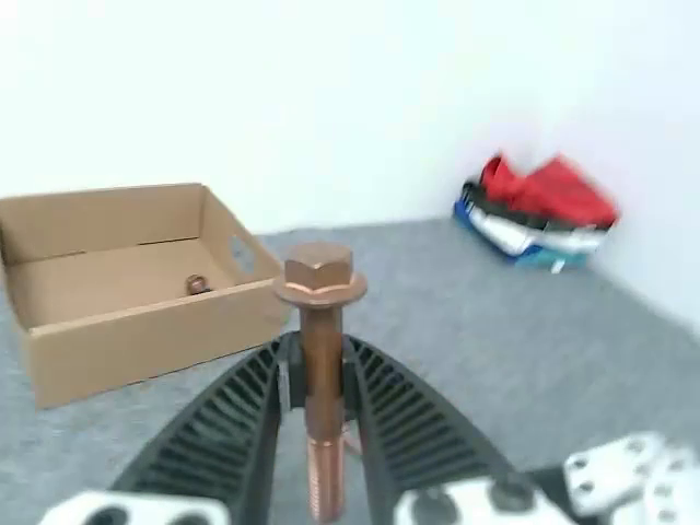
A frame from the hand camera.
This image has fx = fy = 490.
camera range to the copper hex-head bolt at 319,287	11.1 cm
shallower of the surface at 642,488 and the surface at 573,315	the surface at 642,488
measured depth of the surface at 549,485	18.0 cm
